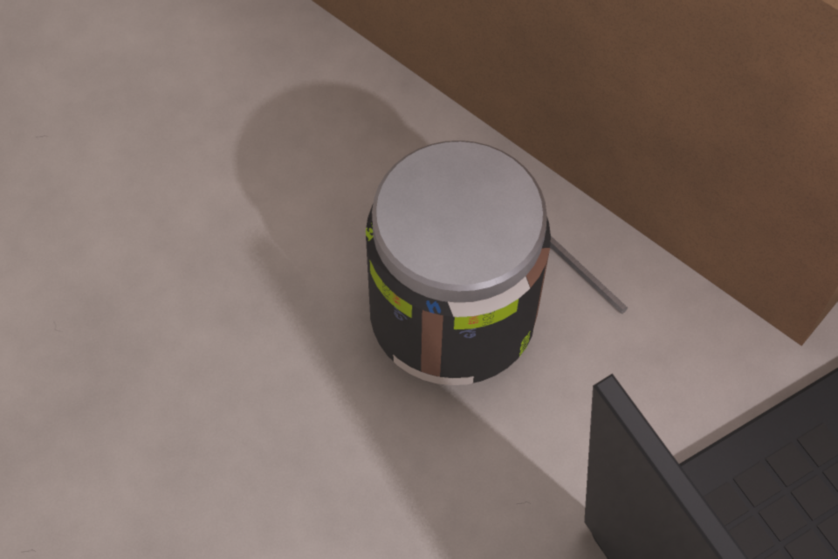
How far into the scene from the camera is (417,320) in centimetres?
60.7

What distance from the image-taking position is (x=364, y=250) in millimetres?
703

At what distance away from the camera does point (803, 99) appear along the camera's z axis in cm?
54.8

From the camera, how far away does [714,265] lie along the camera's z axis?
0.682 metres

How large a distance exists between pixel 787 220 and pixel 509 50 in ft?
0.530

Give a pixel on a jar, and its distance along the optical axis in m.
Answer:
[456,261], 0.585 m

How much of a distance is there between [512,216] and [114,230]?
229 mm

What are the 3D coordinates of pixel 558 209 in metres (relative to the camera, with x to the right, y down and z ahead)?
(0.074, -0.037, 0.715)

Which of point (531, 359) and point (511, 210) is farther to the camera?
point (531, 359)

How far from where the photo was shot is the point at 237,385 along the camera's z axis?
666 millimetres

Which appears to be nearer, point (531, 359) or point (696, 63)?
point (696, 63)

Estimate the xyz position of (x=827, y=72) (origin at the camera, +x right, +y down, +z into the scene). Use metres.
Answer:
(0.159, -0.080, 0.527)

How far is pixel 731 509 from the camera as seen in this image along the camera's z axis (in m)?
0.625

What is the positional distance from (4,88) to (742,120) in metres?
0.406

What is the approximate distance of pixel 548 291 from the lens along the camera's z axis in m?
0.692

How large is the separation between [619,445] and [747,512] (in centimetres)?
18.2

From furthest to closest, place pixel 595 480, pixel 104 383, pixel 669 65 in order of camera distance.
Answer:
pixel 104 383 > pixel 669 65 > pixel 595 480

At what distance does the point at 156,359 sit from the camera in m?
0.673
